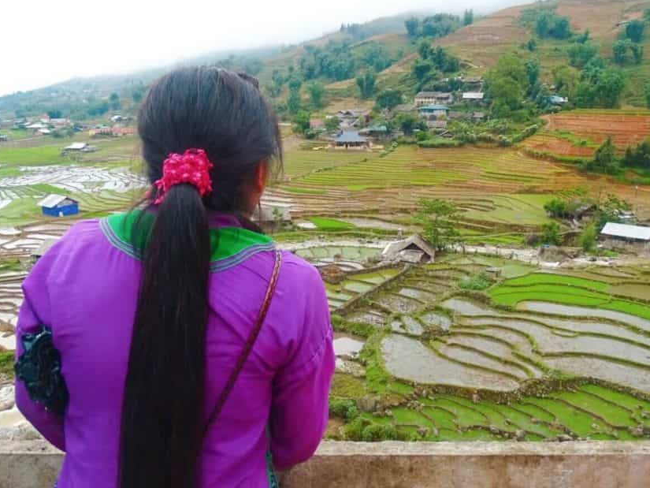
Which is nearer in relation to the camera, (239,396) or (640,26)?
(239,396)

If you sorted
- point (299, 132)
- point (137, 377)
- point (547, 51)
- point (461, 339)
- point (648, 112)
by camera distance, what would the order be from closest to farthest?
point (137, 377) → point (461, 339) → point (648, 112) → point (299, 132) → point (547, 51)

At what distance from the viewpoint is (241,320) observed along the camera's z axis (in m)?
1.29

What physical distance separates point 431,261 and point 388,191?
501 inches

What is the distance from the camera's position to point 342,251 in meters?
25.8

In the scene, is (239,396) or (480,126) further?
(480,126)

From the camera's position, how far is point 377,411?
1217cm

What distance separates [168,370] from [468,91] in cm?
6311

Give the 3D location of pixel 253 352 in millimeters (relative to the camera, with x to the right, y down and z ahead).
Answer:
(-174, 262, 1307)

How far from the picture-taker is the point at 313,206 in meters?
33.6

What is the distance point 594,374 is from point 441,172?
27056 millimetres

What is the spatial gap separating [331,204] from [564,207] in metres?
13.7

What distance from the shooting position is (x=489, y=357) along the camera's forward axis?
14.5 metres

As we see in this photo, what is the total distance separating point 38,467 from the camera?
2.61 metres

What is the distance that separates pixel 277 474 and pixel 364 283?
18487 millimetres

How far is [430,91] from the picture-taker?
60.9m

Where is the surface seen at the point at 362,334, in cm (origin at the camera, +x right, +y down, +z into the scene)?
(118, 280, 1654)

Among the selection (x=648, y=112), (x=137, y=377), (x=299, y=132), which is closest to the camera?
(x=137, y=377)

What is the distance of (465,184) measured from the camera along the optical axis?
1402 inches

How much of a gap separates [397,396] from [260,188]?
11.9 m

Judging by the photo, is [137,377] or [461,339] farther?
[461,339]

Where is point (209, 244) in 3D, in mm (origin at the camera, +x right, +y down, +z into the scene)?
(-286, 1, 1316)

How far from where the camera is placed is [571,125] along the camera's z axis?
42.3 m
